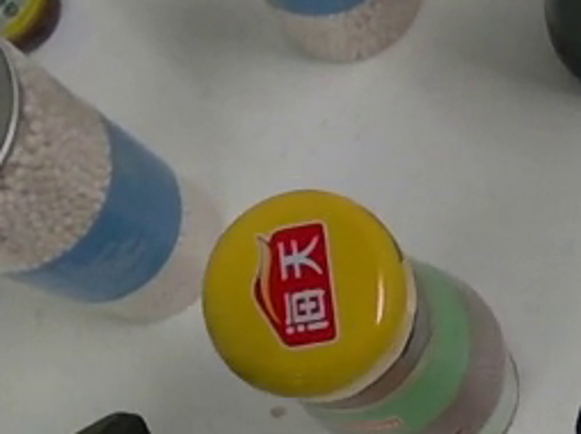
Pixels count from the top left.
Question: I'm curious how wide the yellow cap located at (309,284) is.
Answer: around 0.032 metres

